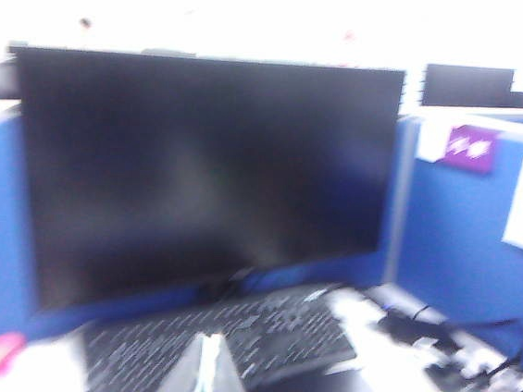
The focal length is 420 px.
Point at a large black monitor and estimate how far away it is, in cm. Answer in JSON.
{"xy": [179, 169], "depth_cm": 59.9}
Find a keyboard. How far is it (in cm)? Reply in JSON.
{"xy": [283, 332], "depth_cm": 71.8}
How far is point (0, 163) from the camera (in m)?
0.606
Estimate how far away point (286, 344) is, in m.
0.701
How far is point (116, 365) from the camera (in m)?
0.607
